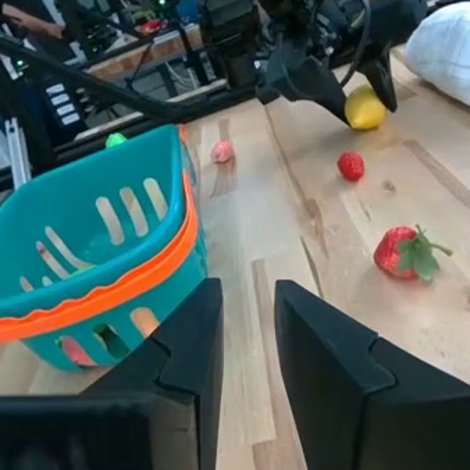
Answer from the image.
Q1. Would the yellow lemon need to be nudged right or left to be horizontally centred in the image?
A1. left

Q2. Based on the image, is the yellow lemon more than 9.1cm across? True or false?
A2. false

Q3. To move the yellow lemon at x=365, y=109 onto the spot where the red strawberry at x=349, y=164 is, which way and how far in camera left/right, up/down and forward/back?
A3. 3.2cm left, 6.4cm down and 5.6cm back

